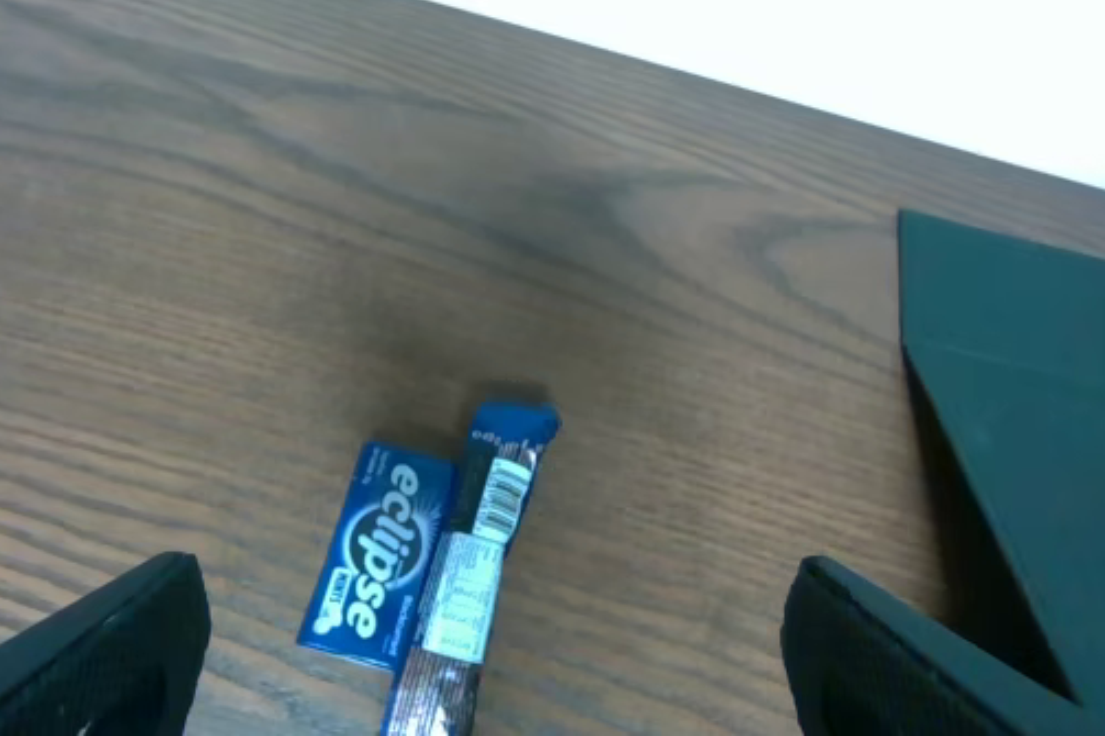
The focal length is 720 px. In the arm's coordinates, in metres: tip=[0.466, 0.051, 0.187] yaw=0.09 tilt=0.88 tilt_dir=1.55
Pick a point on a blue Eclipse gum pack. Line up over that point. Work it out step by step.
Blue Eclipse gum pack: at (361, 614)
Going straight down, the gripper lands at: (424, 631)
Gap right in the image ≈ -0.023 m
Gap up in the image ≈ 0.005 m
Image right, in the arm's axes = (cos(yaw), sin(yaw)) = (cos(0.09), sin(0.09)) = (0.996, 0.090)
Image up, in the arm's axes = (-sin(yaw), cos(yaw)) = (-0.090, 0.996)
Move = gap right × image right + gap up × image up = -0.023 × (0.996, 0.090) + 0.005 × (-0.090, 0.996) = (-0.023, 0.003) m
Target = tip + move = (0.466, 0.051) + (-0.023, 0.003) = (0.443, 0.054) m
Distance to move = √((-0.023)² + 0.003²) = 0.023 m
Lined up already (within 0.02 m)? 0.023 ≥ 0.02, so no
